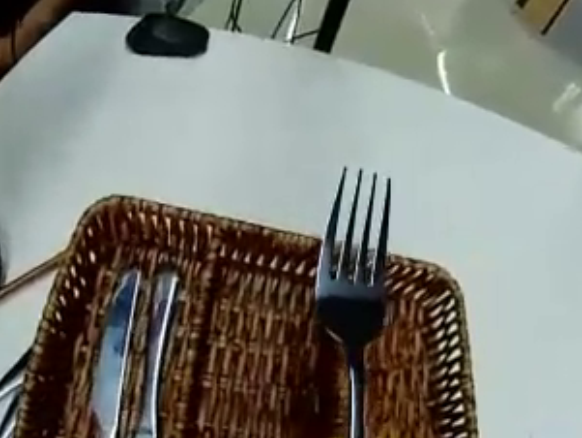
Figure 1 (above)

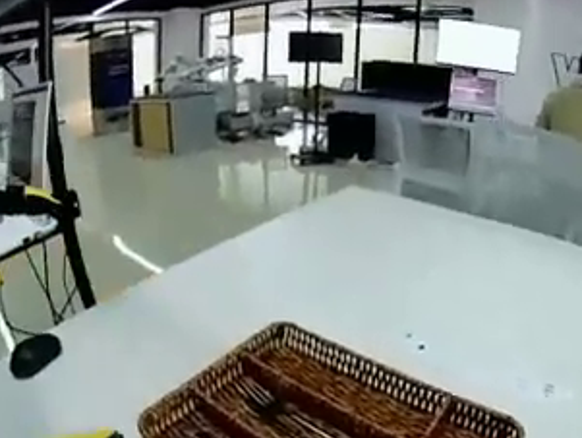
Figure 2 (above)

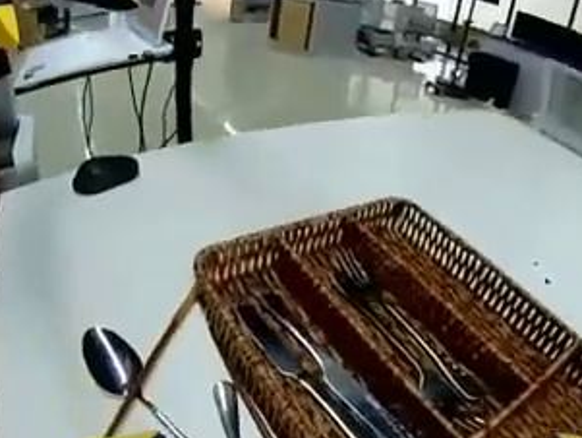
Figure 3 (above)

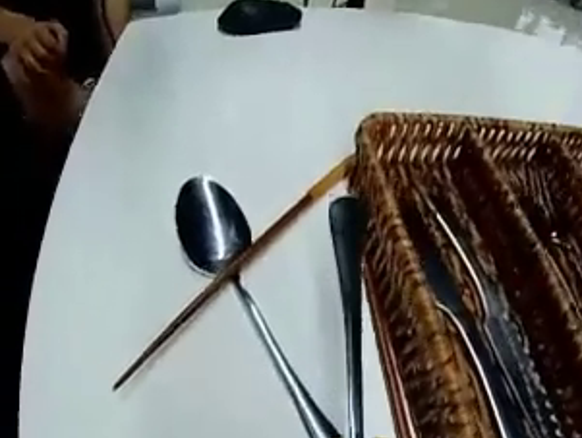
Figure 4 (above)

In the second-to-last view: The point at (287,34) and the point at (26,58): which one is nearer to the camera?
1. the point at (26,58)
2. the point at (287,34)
1
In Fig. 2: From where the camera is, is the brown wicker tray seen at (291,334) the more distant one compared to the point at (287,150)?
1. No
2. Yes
1
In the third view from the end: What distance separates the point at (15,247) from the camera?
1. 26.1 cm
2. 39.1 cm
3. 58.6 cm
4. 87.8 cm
3
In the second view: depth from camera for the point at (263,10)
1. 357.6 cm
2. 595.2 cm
2
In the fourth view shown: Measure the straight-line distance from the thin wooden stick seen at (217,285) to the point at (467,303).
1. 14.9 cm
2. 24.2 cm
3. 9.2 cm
1
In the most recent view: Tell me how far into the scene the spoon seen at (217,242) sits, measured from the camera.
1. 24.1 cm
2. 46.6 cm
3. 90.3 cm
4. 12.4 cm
1
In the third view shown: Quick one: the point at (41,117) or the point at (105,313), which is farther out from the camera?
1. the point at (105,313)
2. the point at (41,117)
2
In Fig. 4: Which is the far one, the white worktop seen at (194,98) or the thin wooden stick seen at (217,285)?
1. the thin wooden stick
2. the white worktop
2
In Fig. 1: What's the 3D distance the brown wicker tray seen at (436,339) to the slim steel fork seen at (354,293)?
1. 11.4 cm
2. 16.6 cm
2
